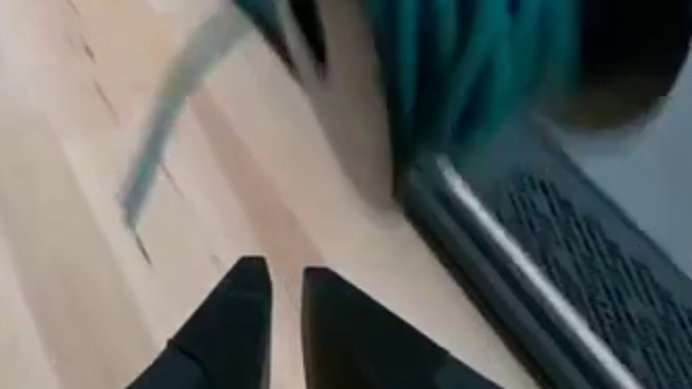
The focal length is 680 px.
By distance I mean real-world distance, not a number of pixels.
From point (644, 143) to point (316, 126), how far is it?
4.724 ft

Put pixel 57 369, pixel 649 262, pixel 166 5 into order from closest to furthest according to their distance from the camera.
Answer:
1. pixel 57 369
2. pixel 166 5
3. pixel 649 262

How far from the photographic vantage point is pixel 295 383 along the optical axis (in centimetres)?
28.4

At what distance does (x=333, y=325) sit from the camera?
0.277ft

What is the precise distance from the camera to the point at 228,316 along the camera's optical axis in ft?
0.270

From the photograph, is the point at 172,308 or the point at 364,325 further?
the point at 172,308

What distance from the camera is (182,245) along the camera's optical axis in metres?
0.307

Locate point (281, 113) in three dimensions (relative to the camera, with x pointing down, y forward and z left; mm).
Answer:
(-44, 372, 37)

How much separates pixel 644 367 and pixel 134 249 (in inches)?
16.59

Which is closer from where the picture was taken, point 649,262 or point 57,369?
point 57,369

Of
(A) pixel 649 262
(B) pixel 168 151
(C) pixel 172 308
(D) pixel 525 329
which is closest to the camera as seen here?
(C) pixel 172 308

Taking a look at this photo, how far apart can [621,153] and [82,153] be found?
1.474m

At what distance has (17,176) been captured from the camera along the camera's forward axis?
30.5 centimetres

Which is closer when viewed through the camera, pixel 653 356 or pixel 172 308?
pixel 172 308

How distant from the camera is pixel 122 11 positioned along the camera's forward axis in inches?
15.42

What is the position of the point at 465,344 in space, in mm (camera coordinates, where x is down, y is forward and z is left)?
(66, 317, -51)

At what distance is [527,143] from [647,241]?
13.0 centimetres

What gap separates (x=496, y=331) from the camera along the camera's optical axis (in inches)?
12.78

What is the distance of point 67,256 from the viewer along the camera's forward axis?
288 millimetres

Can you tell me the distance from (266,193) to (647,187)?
54.76 inches

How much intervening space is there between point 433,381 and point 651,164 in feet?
5.480

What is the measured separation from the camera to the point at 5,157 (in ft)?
1.014

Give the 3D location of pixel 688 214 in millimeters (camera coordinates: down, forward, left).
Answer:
(39, 1543, -692)
